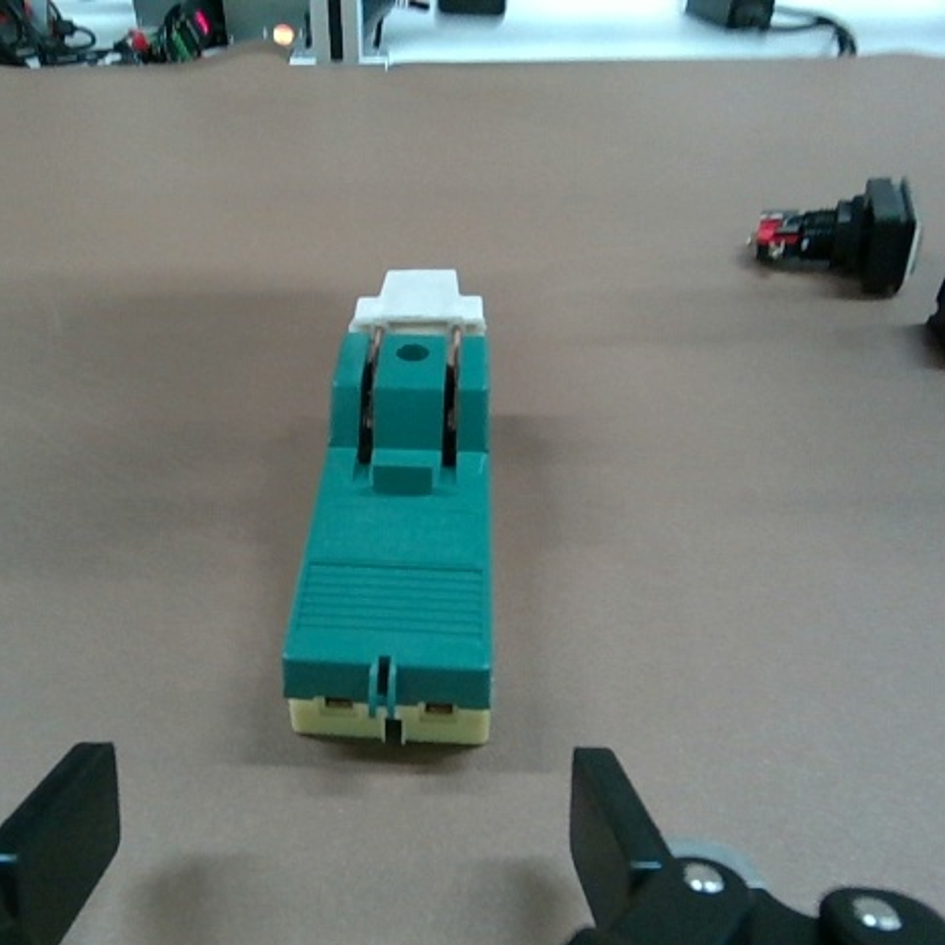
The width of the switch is 42 mm.
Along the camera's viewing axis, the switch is 180 mm out.
